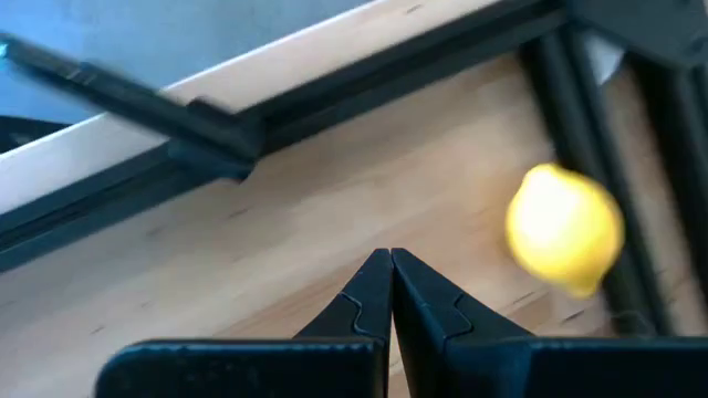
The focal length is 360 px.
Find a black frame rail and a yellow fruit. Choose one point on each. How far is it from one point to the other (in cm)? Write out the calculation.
Black frame rail: pixel (215, 148), depth ~ 12.7 cm
Yellow fruit: pixel (564, 216), depth ~ 14.4 cm
Offset across the image ~ 13.7 cm
Depth offset = 14.4 - 12.7 = 1.7 cm
Distance = sqrt(offset across the image**2 + depth offset**2) = sqrt(13.7**2 + 1.7**2) = 13.8 cm
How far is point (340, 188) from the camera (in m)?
0.163
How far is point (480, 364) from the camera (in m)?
0.046
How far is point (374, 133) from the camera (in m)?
0.162
